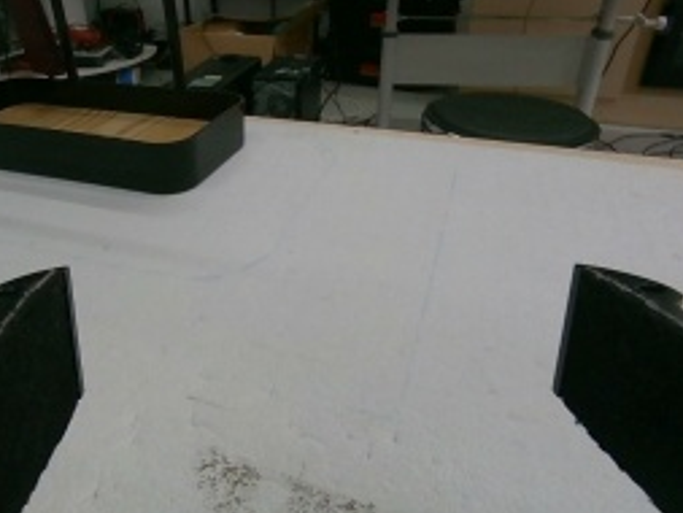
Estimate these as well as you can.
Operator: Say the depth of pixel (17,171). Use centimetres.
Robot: Roughly 33.5 cm.
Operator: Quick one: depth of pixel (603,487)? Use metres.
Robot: Roughly 0.170 m.
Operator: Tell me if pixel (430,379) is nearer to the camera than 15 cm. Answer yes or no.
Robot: no
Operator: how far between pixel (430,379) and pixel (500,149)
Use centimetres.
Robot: Around 22.5 cm, point to point.
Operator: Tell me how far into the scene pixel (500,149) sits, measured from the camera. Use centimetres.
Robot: Maybe 38.7 cm.
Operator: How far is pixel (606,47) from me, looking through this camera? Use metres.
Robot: About 1.727 m from the camera.
